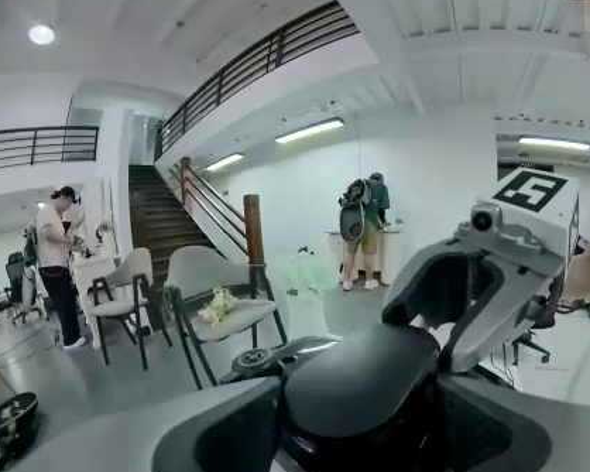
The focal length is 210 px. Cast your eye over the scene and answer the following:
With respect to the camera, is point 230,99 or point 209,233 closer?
point 230,99

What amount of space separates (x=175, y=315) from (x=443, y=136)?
134.68 inches

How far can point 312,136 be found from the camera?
372.3 cm

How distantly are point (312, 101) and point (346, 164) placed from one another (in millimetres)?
1089

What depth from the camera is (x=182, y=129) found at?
454.1cm

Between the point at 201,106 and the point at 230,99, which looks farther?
the point at 201,106

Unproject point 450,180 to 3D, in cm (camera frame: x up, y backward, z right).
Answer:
(84.9, -237.3, 201.8)

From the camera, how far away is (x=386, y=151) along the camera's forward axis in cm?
293.6

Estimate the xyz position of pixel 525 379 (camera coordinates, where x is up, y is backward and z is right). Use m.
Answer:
(-0.990, -0.705, 1.586)

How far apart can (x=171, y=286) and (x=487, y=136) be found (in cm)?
359.2

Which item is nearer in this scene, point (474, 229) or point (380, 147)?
point (474, 229)

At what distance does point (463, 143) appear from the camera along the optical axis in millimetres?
2249

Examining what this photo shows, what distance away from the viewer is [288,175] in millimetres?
4077

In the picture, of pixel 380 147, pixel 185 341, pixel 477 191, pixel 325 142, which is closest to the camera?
pixel 185 341

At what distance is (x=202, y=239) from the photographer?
370.0 cm

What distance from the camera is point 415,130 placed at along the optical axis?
265.2 centimetres

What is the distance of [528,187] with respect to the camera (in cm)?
11.3

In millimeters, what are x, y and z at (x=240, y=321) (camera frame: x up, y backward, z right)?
(-371, -932, -257)

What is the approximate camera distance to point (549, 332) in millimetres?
998

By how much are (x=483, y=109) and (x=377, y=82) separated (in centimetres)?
150.9

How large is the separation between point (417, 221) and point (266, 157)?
316.0 cm

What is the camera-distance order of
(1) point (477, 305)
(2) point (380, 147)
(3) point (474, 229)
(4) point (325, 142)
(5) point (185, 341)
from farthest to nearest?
(4) point (325, 142), (2) point (380, 147), (5) point (185, 341), (3) point (474, 229), (1) point (477, 305)

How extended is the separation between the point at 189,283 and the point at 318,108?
299.4 cm
